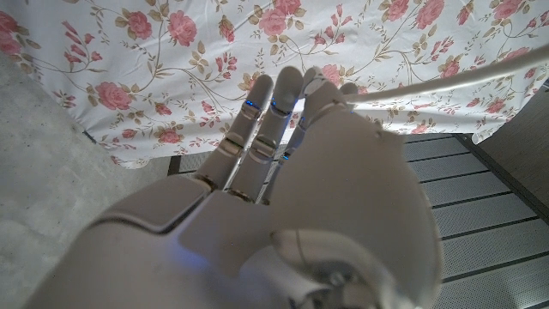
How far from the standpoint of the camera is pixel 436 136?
187.4cm

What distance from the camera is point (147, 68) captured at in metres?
0.486

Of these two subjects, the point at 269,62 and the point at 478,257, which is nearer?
the point at 269,62

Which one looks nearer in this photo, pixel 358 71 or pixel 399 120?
pixel 358 71

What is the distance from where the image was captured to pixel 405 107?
70.1 centimetres

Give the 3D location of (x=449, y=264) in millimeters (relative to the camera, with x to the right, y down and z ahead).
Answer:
(1058, 593, 1180)

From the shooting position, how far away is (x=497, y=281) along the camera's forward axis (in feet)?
3.732

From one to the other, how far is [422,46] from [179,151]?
82.2 centimetres

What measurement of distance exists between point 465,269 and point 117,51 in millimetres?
1892

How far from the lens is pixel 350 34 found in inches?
19.16

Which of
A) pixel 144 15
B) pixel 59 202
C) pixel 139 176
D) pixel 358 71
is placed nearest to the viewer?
pixel 144 15

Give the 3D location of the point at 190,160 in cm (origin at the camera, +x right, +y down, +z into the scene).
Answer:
(-73.8, -0.8, 159.8)

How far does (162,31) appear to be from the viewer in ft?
1.425

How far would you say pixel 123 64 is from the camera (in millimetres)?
474

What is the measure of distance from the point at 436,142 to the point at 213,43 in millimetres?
2159

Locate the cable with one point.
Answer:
[455, 84]

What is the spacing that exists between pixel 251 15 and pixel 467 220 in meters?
1.829

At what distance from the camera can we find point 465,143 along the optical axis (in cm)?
181.5
